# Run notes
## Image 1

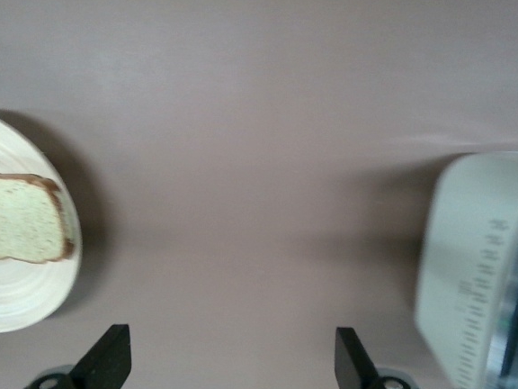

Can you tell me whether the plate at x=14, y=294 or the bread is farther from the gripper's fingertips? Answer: The plate
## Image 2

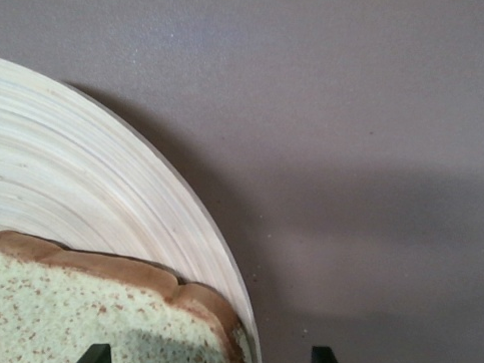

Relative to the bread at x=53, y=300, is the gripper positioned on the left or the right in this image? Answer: Right
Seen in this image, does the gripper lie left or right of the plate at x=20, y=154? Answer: Right
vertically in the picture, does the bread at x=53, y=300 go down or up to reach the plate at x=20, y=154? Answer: Up
